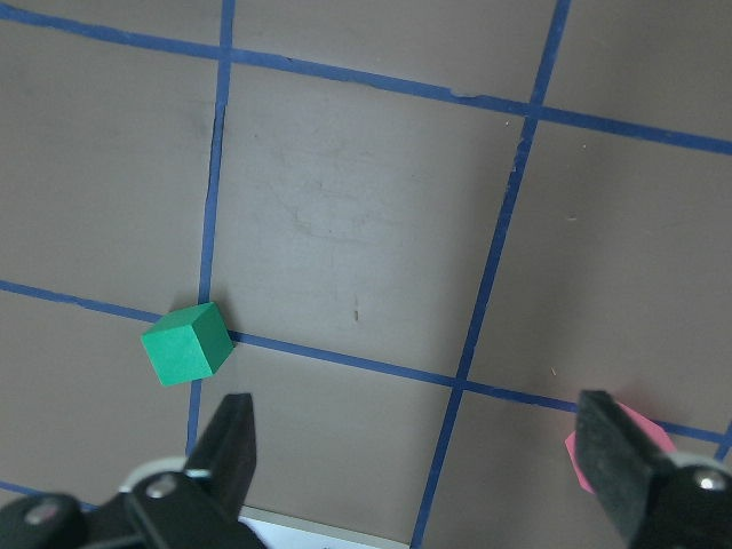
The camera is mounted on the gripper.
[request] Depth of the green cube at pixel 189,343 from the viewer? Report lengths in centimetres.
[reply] Approximately 43.9 cm.
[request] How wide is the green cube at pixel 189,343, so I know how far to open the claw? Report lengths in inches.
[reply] Approximately 2.6 in.
